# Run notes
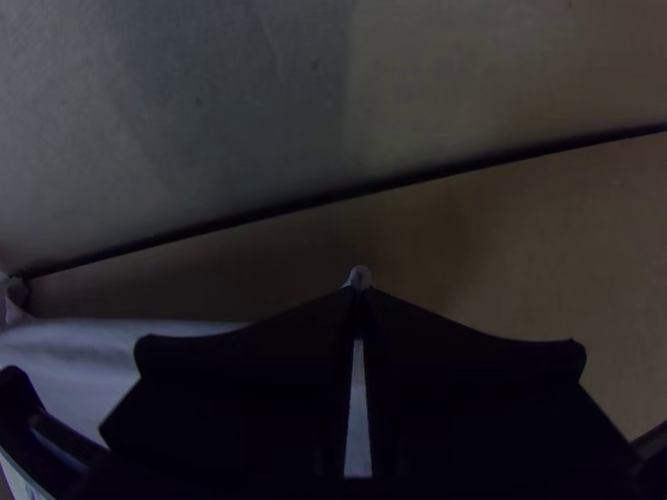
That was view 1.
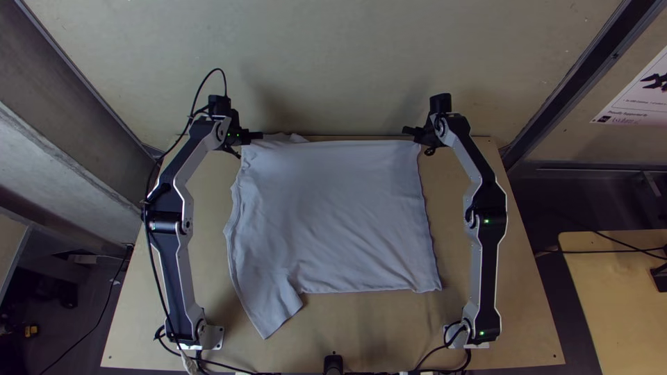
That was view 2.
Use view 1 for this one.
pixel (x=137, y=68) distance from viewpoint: 9.2 cm
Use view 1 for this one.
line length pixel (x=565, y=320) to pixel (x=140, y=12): 23.6 cm
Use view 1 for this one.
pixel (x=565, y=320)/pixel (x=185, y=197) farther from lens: Pixel (x=185, y=197)
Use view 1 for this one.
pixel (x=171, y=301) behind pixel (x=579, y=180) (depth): 4.5 cm
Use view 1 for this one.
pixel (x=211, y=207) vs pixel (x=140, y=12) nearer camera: Pixel (x=140, y=12)
